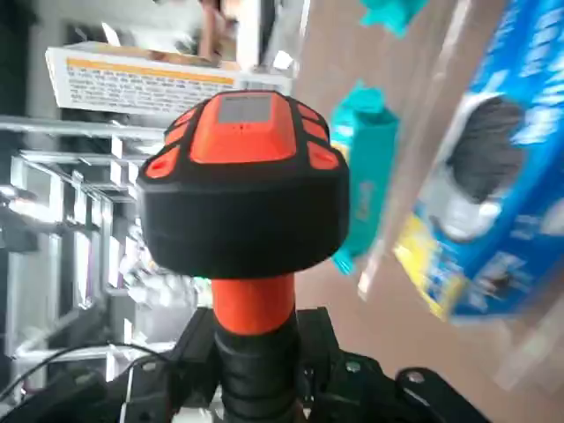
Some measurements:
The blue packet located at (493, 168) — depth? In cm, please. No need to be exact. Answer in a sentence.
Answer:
The depth of the blue packet located at (493, 168) is 16 centimetres.
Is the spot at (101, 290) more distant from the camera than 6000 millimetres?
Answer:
no
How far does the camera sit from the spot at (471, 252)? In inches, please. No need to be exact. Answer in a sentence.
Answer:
The depth of the spot at (471, 252) is 7 inches.
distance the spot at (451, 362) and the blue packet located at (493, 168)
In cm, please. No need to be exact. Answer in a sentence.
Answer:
The distance from the spot at (451, 362) to the blue packet located at (493, 168) is 21 centimetres.
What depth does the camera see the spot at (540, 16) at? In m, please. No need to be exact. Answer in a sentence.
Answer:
Measured from the camera, the spot at (540, 16) is 0.14 metres away.
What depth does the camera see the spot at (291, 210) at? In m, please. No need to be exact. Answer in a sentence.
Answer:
The spot at (291, 210) sits 0.08 metres from the camera.
